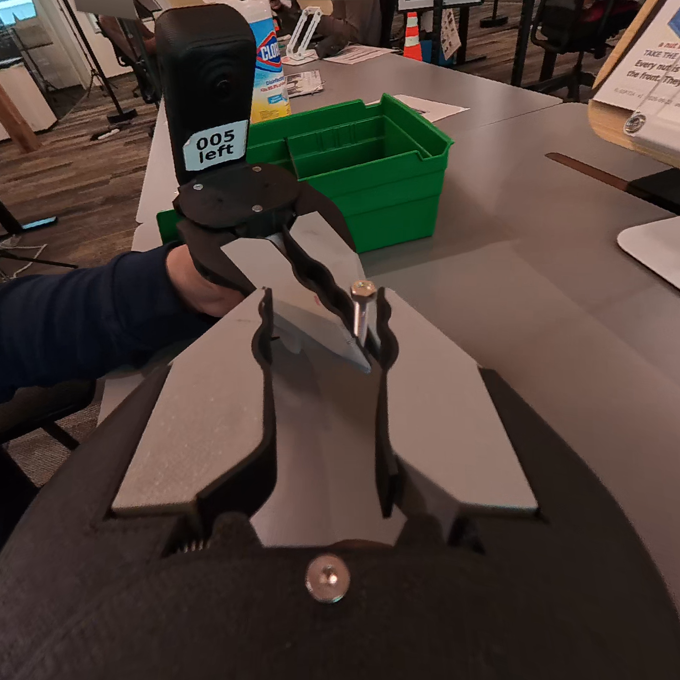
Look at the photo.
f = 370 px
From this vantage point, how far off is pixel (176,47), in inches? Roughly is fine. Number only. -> 6
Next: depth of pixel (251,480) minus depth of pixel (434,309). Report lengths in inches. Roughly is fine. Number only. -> -10
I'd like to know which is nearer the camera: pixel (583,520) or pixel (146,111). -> pixel (583,520)
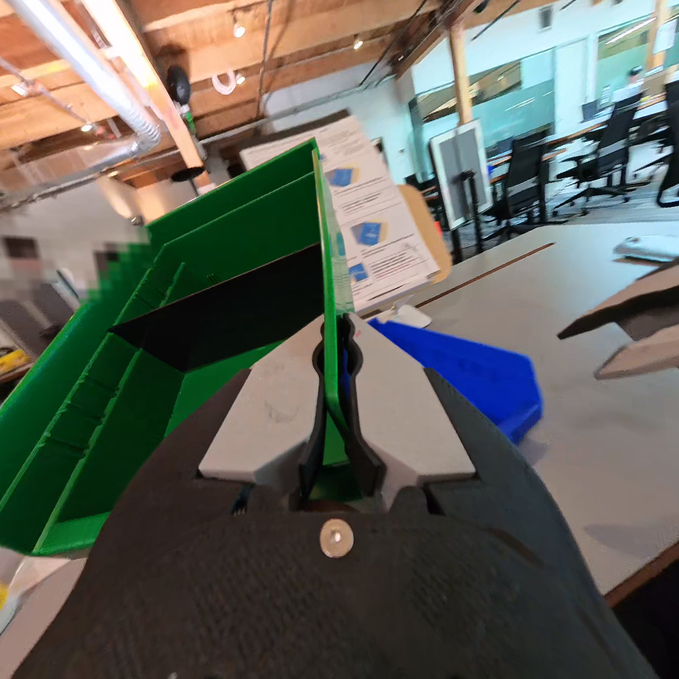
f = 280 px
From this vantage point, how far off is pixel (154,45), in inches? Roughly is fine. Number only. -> 139
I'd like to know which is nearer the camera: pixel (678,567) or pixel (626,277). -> pixel (678,567)
